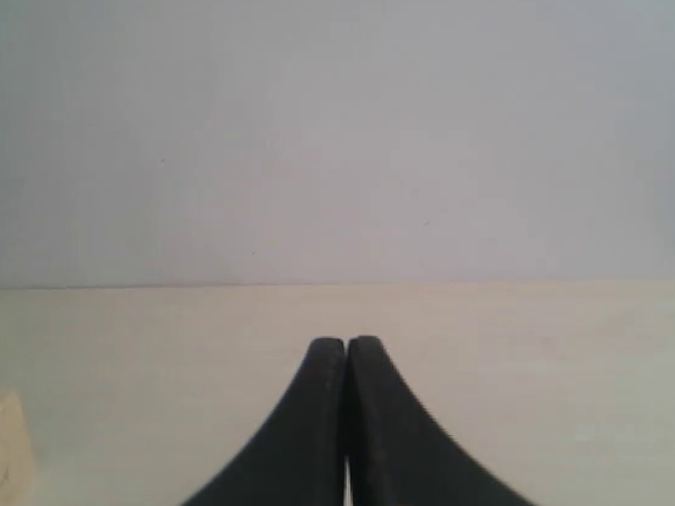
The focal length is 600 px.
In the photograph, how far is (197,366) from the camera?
0.592 metres

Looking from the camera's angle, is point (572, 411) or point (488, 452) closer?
point (488, 452)

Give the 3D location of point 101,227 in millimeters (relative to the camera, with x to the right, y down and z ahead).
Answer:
(-274, -30, 705)

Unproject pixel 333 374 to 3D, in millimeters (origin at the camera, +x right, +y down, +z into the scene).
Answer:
(-1, 20, 100)

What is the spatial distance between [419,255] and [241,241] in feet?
0.696

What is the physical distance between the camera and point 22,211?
695 millimetres

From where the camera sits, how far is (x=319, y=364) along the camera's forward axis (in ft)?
0.341

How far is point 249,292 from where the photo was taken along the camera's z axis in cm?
72.2

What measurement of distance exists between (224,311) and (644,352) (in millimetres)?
436

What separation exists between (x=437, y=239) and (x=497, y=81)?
0.633 feet

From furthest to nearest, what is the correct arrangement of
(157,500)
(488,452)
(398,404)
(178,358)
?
(178,358) → (488,452) → (157,500) → (398,404)

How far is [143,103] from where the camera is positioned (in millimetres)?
636

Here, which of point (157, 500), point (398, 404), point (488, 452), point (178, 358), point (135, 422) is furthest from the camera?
point (178, 358)

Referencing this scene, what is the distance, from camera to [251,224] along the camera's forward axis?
0.704 metres

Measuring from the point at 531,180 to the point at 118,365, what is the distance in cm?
47.8

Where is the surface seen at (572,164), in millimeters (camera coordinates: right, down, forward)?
(262, -98, 670)

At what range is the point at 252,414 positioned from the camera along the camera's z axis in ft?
1.736

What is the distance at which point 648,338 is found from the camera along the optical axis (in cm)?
62.3

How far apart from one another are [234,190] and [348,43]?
0.207m

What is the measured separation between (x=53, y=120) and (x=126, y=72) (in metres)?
0.099

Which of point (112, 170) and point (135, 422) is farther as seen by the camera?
point (112, 170)

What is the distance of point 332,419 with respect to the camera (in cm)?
8.8
